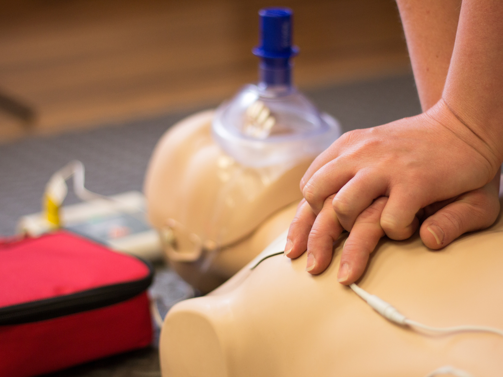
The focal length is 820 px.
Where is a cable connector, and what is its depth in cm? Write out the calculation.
Pixel: (380, 306)
Opposite edges: (350, 285), (406, 324)
Size in pixels = sqrt((406 - 350)^2 + (324 - 285)^2) = 68 px
Real size: about 3.7 cm
Depth = focal length * real size / size in pixels = 820 * 3.7 / 68 = 44.6 cm
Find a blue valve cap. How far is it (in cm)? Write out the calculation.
Pixel: (276, 34)
Opposite edges: (276, 7), (276, 58)
Size in pixels = 58 - 7 = 51 px
Real size: about 4.2 cm
Depth = focal length * real size / size in pixels = 820 * 4.2 / 51 = 67.5 cm
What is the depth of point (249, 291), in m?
0.511
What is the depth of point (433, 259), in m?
0.467
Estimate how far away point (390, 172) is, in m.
0.471
